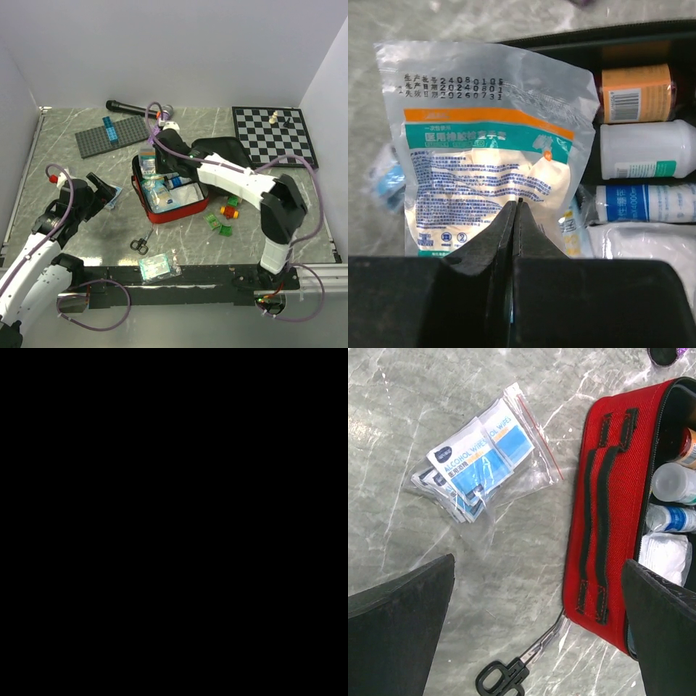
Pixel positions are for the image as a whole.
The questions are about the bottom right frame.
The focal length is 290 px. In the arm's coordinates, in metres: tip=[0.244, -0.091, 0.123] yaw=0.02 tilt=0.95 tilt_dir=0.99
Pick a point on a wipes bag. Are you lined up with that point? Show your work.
Wipes bag: pixel (479, 459)
Where the gripper would land if lowered straight down: (457, 533)
Offset right in the picture ~ 0.011 m
Offset up in the picture ~ 0.058 m
Picture right, in the arm's axes = (cos(yaw), sin(yaw)) = (cos(0.02), sin(0.02)) = (1.000, 0.020)
Picture up, in the arm's axes = (-sin(yaw), cos(yaw)) = (-0.020, 1.000)
Move = offset right * picture right + offset up * picture up = 0.011 * (1.000, 0.020) + 0.058 * (-0.020, 1.000) = (0.010, 0.058) m
Target = tip + move = (0.244, -0.091) + (0.010, 0.058) = (0.254, -0.033) m
Length of the move = sqrt(0.010**2 + 0.058**2) = 0.059 m
Lined up (within 0.02 m)? 0.059 >= 0.02, so no
